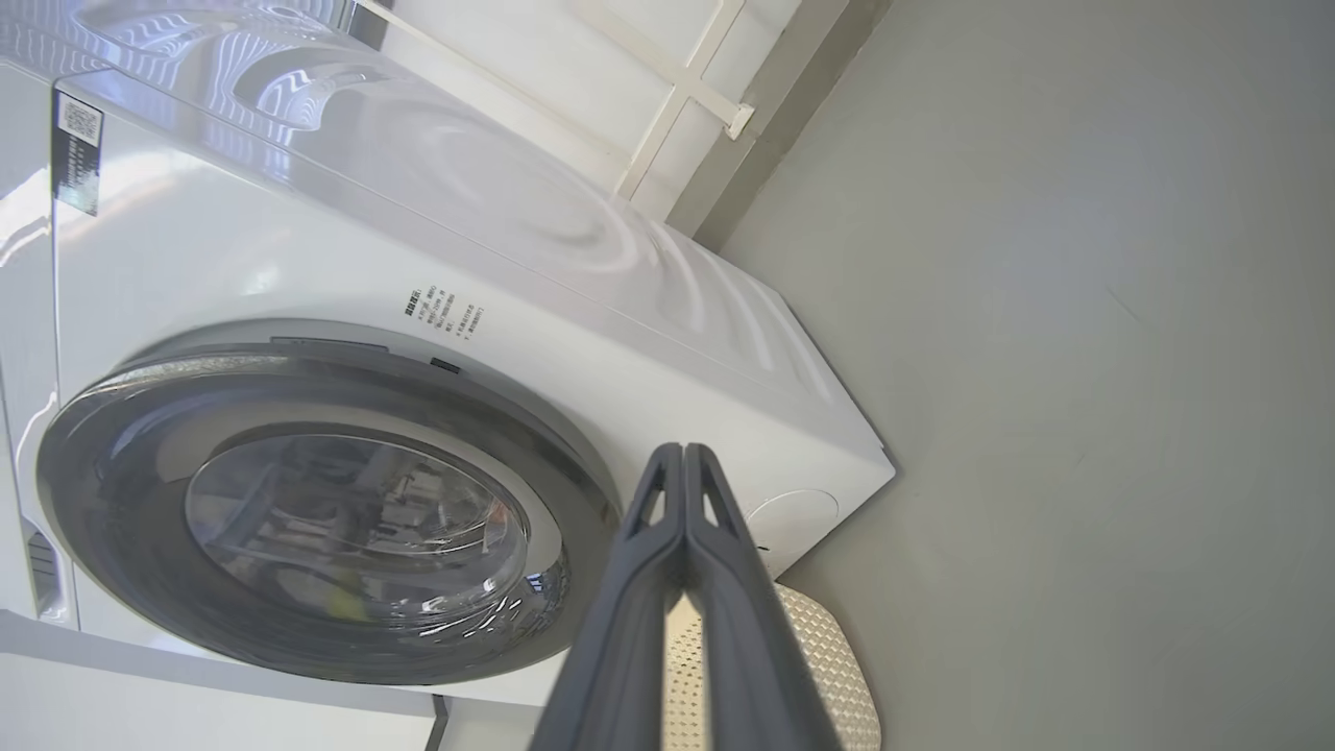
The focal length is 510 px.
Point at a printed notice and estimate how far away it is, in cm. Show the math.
Position in the image: (433, 306)
Endpoints: (408, 296), (478, 325)
Apparent size = sqrt((478 - 408)^2 + (325 - 296)^2) = 76 px
True size ≈ 4.8 cm
Distance = focal length * true size / apparent size = 510 * 4.8 / 76 = 32.2 cm
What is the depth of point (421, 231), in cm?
33.6
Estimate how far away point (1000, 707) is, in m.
0.359
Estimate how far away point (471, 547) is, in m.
0.538
